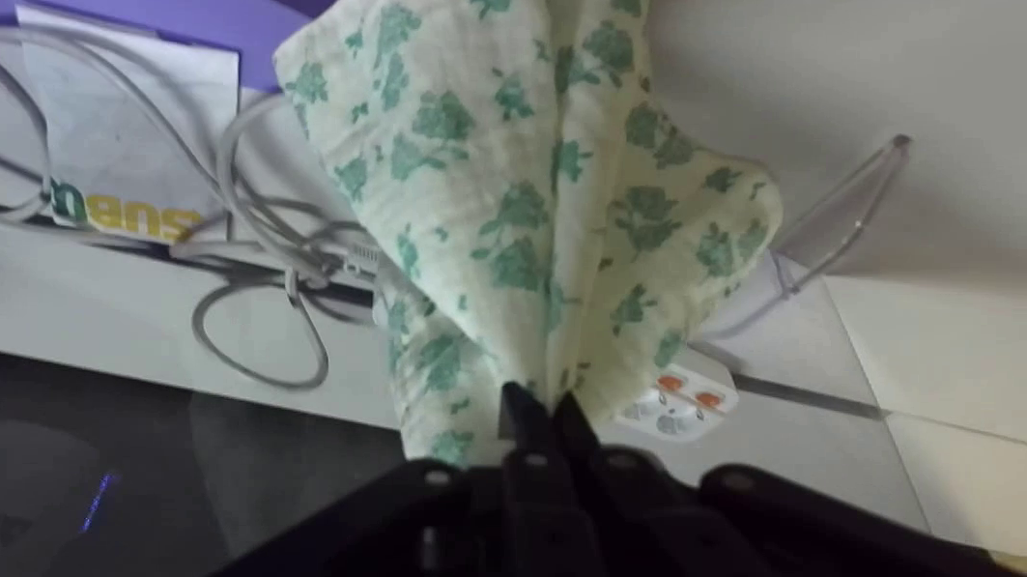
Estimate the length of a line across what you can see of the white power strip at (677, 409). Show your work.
Actual size ≈ 8.4 cm
Endpoints: (652, 435), (723, 365)
Apparent size = √((723 − 652)² + (435 − 365)²) = 100 px
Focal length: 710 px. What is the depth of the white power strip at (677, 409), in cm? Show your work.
Depth = focal length × actual size / apparent size = 710 × 8.4 / 100 = 59.6 cm
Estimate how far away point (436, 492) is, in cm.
11.5
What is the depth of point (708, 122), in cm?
44.1
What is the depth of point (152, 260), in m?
0.544
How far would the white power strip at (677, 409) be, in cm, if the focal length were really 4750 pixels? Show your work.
Depth = focal length × actual size / apparent size = 4750 × 8.4 / 100 = 399.0 cm
